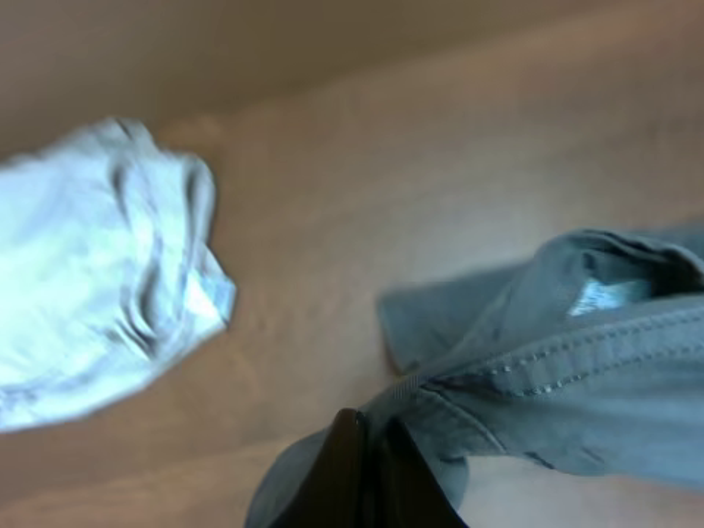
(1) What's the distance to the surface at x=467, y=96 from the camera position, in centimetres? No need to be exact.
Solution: 52
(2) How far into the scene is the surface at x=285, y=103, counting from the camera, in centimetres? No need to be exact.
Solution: 55
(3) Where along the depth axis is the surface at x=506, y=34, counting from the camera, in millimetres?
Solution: 531
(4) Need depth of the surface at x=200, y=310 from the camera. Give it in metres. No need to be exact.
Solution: 0.48
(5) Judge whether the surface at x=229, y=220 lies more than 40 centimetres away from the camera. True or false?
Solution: true
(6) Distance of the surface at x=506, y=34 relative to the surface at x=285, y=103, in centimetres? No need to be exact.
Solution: 26
